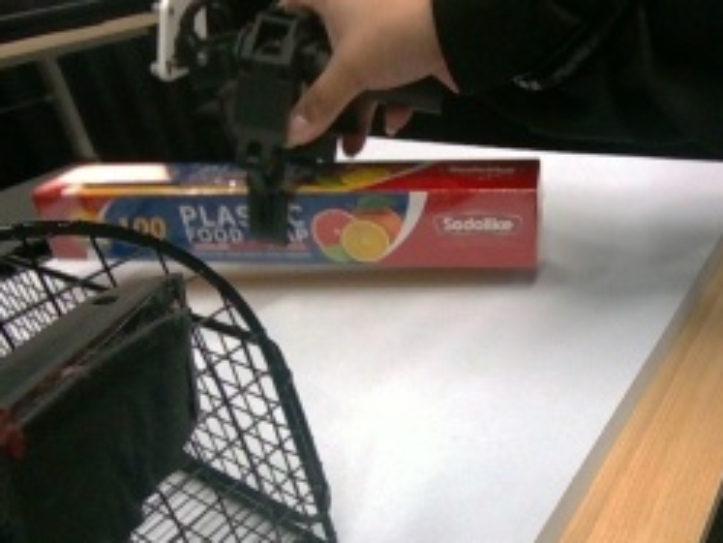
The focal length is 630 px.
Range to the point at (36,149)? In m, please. 1.412 meters
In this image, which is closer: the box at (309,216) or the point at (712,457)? the point at (712,457)
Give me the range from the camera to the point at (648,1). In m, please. 0.279 meters
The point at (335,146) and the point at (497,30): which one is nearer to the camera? the point at (497,30)
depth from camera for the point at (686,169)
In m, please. 0.498 meters
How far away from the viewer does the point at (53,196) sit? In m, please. 0.460 meters
